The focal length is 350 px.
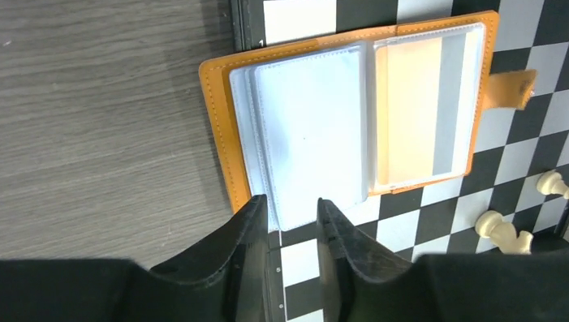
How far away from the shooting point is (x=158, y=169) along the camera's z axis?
0.196 m

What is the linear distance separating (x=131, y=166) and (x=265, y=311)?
134 millimetres

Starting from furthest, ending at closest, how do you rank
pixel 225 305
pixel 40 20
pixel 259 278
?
pixel 40 20
pixel 259 278
pixel 225 305

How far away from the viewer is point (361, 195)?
0.209 m

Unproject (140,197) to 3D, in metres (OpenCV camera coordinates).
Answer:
(-0.081, 0.021, 0.200)

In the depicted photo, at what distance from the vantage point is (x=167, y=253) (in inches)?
8.76

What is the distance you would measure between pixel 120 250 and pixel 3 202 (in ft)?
0.206

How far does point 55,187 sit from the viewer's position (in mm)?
182

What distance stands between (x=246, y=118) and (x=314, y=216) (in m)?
0.072

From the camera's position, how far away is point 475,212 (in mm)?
278

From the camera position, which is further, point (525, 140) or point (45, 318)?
point (525, 140)

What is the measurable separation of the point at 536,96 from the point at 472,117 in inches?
3.36

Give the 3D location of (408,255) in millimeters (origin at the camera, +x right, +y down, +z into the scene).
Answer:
(98, 75, 272)

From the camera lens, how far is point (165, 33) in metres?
0.168

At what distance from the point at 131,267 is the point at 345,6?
0.542 ft

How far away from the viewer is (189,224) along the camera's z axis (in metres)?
0.218

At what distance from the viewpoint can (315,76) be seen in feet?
0.548

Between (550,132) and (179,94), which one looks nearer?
(179,94)

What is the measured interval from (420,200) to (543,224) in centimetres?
17.0

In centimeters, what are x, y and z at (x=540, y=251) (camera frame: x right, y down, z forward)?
(23.7, 8.3, 31.4)

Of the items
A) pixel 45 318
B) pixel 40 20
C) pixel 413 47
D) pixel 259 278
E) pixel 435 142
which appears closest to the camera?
pixel 45 318

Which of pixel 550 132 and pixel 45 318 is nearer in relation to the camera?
pixel 45 318

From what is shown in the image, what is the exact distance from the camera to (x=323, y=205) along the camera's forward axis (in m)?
0.131
